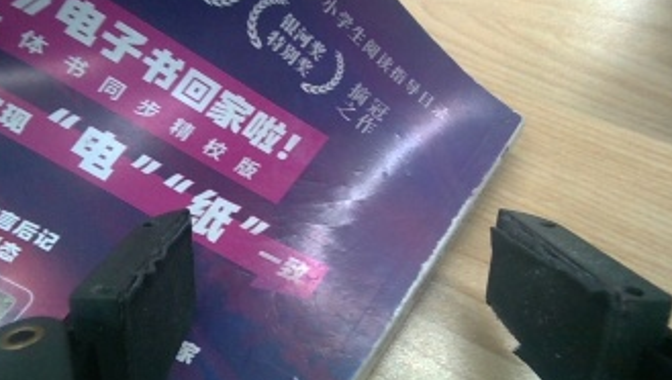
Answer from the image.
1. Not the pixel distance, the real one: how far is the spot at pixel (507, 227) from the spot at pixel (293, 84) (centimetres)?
7cm
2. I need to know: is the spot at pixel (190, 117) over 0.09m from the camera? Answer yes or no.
Yes
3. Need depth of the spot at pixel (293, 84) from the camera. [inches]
5in
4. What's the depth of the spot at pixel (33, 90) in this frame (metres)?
0.11m
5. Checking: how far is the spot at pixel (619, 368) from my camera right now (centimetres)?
6cm
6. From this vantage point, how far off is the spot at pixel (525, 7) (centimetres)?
18cm
